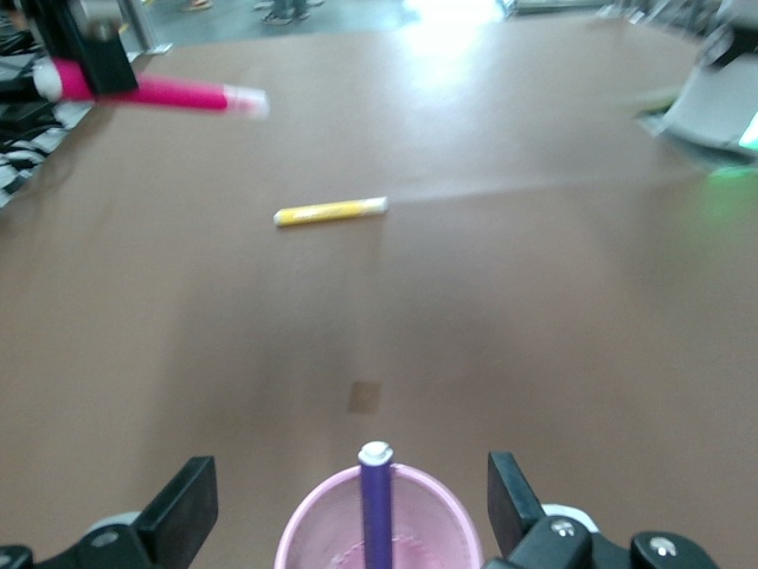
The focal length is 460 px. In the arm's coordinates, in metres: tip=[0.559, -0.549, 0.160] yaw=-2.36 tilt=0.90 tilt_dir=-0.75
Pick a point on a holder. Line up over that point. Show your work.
Holder: pixel (320, 541)
Spot straight below the gripper: (359, 485)
Gap right in the image ≈ -0.026 m
Gap up in the image ≈ 0.002 m
Image right, in the arm's axes = (cos(yaw), sin(yaw)) = (cos(-2.36), sin(-2.36)) = (-0.710, -0.704)
Image up, in the arm's axes = (-sin(yaw), cos(yaw)) = (0.704, -0.710)
Move = gap right * image right + gap up * image up = -0.026 * (-0.710, -0.704) + 0.002 * (0.704, -0.710) = (0.020, 0.017) m
Target = tip + move = (0.559, -0.549) + (0.020, 0.017) = (0.579, -0.532) m
Length of the move = sqrt(0.020^2 + 0.017^2) = 0.026 m
Lined up already (within 0.02 m)? 0.026 >= 0.02, so no
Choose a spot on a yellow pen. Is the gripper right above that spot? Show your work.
Yellow pen: pixel (332, 212)
Spot straight below the gripper: (359, 485)
Gap right in the image ≈ -0.058 m
Gap up in the image ≈ 0.394 m
Image right, in the arm's axes = (cos(yaw), sin(yaw)) = (cos(-2.36), sin(-2.36)) = (-0.710, -0.704)
Image up, in the arm's axes = (-sin(yaw), cos(yaw)) = (0.704, -0.710)
Move = gap right * image right + gap up * image up = -0.058 * (-0.710, -0.704) + 0.394 * (0.704, -0.710) = (0.319, -0.239) m
Target = tip + move = (0.559, -0.549) + (0.319, -0.239) = (0.878, -0.788) m
Length of the move = sqrt(0.319^2 + (-0.239)^2) = 0.399 m
Lined up (within 0.02 m)? 0.399 >= 0.02, so no
